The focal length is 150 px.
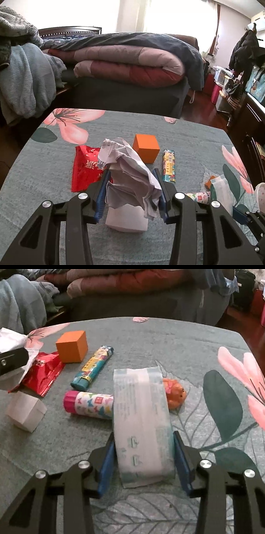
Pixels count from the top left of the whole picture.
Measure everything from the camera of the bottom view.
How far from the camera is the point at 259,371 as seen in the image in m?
0.169

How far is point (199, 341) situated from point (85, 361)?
18.1 cm

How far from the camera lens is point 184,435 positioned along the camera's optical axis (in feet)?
0.424

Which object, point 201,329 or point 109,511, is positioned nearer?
point 109,511

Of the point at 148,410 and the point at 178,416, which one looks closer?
the point at 148,410

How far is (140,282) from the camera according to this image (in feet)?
1.164

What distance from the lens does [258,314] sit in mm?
1481

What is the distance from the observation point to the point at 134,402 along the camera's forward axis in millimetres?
110

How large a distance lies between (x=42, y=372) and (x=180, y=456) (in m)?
0.192

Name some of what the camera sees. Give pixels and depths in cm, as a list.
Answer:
- blue patterned stick (93, 367): 18.0 cm
- pink-capped tube (90, 404): 13.3 cm
- orange cube (72, 349): 18.9 cm
- long white-and-teal plastic packet (142, 420): 10.5 cm
- small orange toy (175, 393): 13.7 cm
- white box (25, 413): 13.6 cm

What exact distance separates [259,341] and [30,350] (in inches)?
73.20

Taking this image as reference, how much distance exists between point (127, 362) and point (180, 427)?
0.109m

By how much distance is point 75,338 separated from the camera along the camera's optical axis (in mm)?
185

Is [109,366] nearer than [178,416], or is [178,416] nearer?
[178,416]

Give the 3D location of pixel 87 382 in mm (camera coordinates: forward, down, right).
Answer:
(171, -22, -53)

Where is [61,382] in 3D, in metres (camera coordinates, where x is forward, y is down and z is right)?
(0.186, -0.025, -0.095)

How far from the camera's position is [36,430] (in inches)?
5.67

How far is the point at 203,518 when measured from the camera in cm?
4.0
